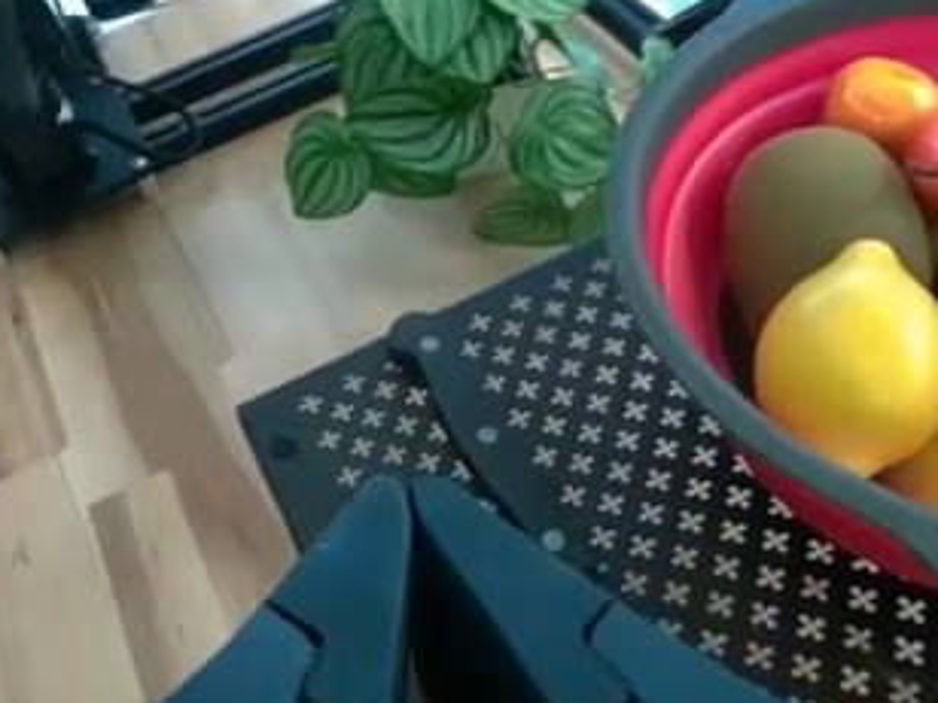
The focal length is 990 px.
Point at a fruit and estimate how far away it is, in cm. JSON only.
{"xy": [857, 372], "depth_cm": 22.2}
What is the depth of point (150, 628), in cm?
44.6
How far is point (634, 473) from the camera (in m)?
0.292
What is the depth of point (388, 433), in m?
0.319
